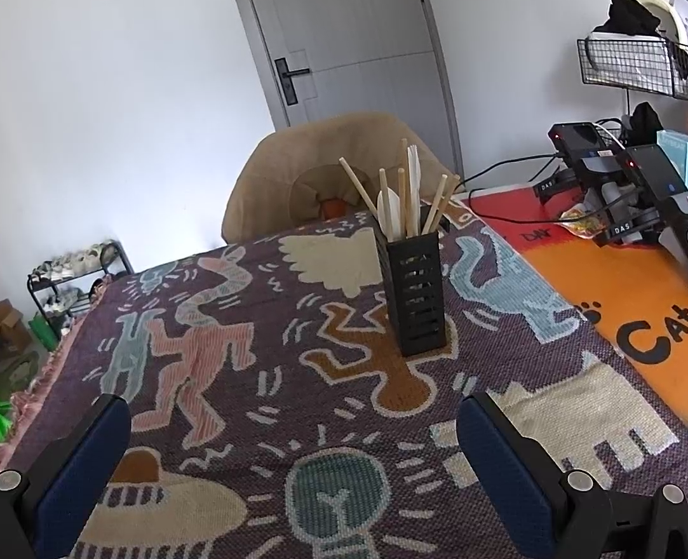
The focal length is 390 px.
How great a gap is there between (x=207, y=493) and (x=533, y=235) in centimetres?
52.6

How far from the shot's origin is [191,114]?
164.8cm

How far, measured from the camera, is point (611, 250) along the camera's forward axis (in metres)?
0.45

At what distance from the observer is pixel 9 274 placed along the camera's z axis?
188.0cm

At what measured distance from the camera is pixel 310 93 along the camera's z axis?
1.68 metres

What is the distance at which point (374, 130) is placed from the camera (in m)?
0.83

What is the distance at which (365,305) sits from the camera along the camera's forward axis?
0.46m

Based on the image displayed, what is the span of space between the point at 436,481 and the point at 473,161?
173.3 cm

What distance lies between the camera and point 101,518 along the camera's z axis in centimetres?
24.6

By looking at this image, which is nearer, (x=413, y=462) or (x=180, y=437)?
(x=413, y=462)

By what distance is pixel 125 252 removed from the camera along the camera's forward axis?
1939 mm

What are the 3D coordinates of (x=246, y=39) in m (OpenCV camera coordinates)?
(-0.409, -1.106, 1.510)

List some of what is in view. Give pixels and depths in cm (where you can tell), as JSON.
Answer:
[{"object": "wire rack", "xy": [643, 58]}, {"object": "orange mat", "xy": [636, 306]}, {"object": "patterned purple blanket", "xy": [274, 376], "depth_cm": 38.4}, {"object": "black slotted utensil holder", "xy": [415, 293], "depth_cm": 34.1}]

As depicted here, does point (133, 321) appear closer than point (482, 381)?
No

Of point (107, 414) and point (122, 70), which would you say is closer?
point (107, 414)

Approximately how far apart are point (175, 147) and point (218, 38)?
0.58 meters

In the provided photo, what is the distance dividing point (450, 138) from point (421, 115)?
193 mm

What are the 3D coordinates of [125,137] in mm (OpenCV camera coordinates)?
(-1067, -722, 1640)
